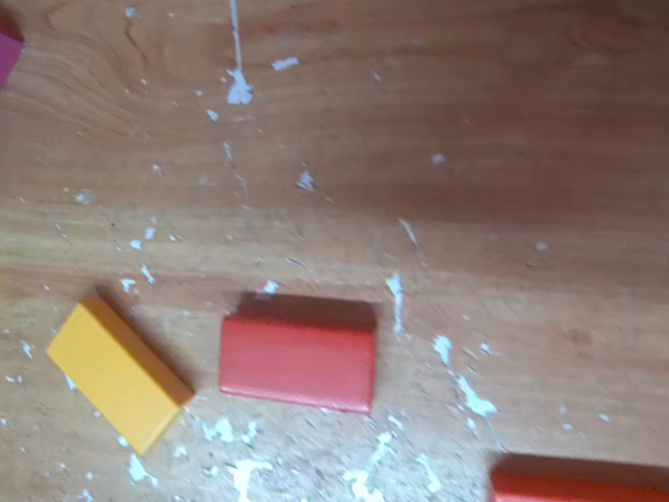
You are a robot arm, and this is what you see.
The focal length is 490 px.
Does the spot at pixel (221, 268) fall at a range of less than 20 inches from the camera?
=> Yes
Quick one: depth of the spot at pixel (499, 86)?
=> 7 inches
Tell me the distance from the camera to the spot at pixel (613, 30).
=> 7 inches
Tell me which of the spot at pixel (423, 404) and the spot at pixel (19, 312) sits nearer to the lens.
=> The spot at pixel (423, 404)
Estimate depth: the spot at pixel (369, 463).
=> 8 inches
From this vantage point, how far off is the spot at pixel (300, 224)?
=> 8 inches
